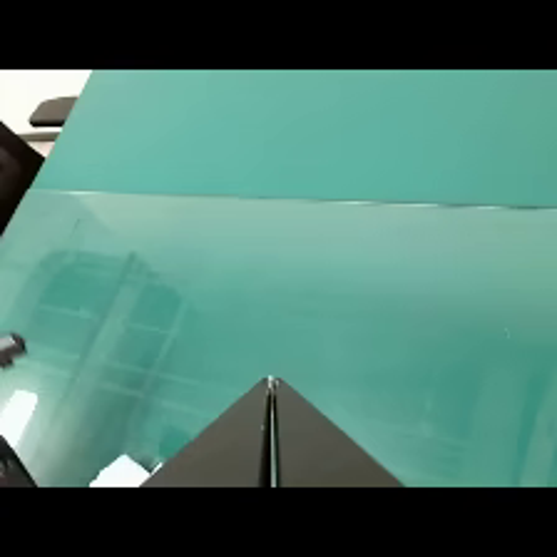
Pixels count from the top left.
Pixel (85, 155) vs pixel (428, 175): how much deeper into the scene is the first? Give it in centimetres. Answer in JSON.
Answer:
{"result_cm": 31.3}
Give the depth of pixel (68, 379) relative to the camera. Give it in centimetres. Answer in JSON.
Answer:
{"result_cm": 77.5}
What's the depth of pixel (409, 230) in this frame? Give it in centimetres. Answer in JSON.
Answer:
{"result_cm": 67.0}
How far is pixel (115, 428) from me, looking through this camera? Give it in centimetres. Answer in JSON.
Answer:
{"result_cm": 70.3}
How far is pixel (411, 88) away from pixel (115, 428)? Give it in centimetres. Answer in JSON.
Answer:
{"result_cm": 59.4}
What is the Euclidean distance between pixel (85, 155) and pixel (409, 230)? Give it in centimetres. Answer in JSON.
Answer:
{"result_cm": 60.7}
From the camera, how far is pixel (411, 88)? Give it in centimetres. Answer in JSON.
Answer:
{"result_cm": 77.4}
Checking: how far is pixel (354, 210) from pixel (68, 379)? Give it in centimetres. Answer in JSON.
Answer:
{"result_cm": 44.0}
